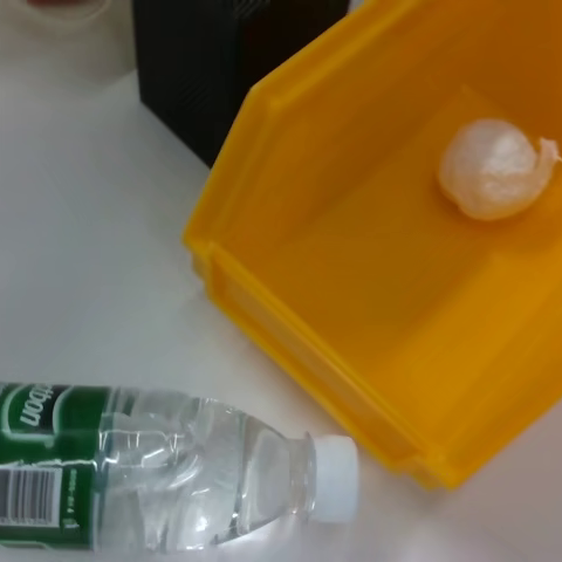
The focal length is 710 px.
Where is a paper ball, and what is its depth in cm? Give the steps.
Location: (492, 170)
Endpoints: (450, 140), (539, 196)
Size in pixels = sqrt((539 - 450)**2 + (196 - 140)**2) = 105 px
Physical size ~ 5.0 cm
Distance from the camera = focal length * physical size / size in pixels = 710 * 5.0 / 105 = 33.8 cm
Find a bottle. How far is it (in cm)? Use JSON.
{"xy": [112, 473], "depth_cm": 25.3}
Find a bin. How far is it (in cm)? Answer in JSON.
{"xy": [344, 269], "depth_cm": 35.0}
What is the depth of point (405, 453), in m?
0.265
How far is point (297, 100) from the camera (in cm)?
25.3
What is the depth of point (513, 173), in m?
0.336
